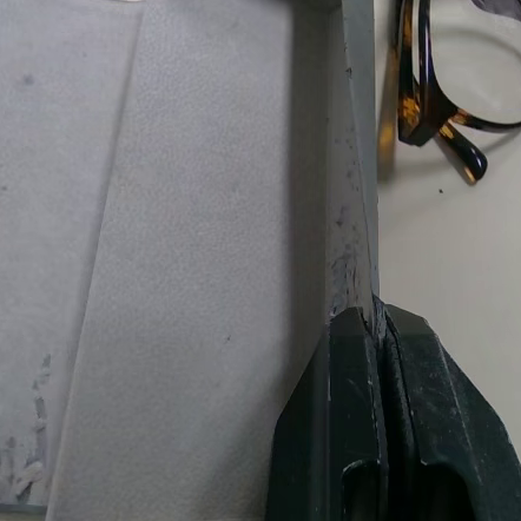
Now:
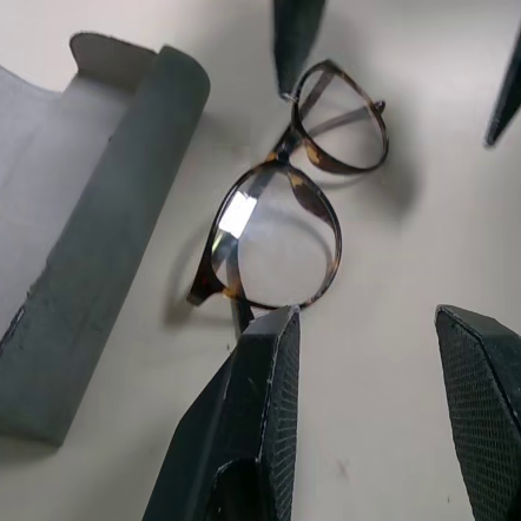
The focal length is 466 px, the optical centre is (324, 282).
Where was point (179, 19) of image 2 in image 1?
out of view
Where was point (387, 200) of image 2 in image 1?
out of view
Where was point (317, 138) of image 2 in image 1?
out of view
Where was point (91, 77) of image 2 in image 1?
out of view
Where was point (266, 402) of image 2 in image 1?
on the gripper
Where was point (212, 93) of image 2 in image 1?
out of view
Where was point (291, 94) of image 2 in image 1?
out of view
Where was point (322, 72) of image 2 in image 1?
out of view
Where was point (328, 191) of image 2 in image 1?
out of view
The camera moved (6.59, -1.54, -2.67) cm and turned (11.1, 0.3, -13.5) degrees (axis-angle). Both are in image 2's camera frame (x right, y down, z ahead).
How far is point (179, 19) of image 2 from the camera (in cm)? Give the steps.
Same point in image 1: out of view, so can't triangulate
Estimated depth ≈ 23.8 cm
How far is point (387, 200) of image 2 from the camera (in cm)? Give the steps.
Same point in image 1: out of view, so can't triangulate
Estimated depth ≈ 18.3 cm
